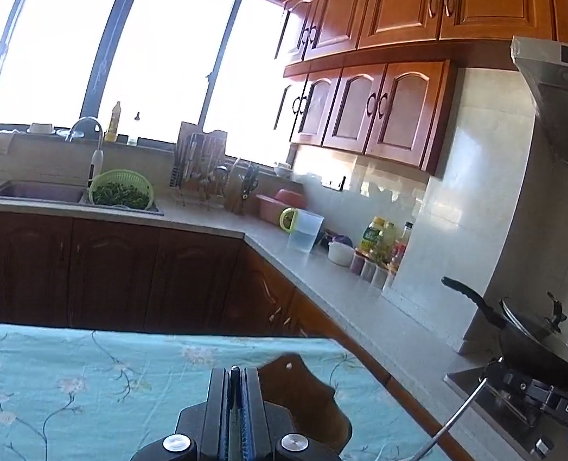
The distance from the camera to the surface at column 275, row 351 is 0.7 m.
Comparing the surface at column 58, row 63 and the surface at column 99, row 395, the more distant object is the surface at column 58, row 63.
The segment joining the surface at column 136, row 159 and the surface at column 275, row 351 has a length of 1.5 m.
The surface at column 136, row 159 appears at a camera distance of 1.7 m.
